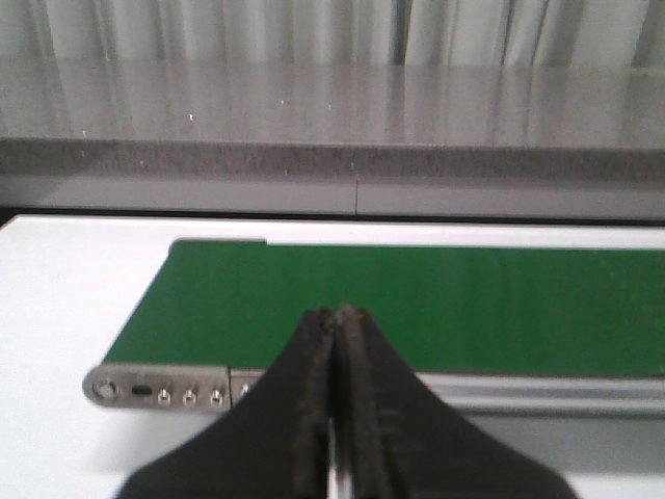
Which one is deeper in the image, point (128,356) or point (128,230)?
point (128,230)
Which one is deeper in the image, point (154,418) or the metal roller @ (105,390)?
point (154,418)
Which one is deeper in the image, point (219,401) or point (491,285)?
point (491,285)
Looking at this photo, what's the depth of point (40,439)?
approx. 0.331 meters
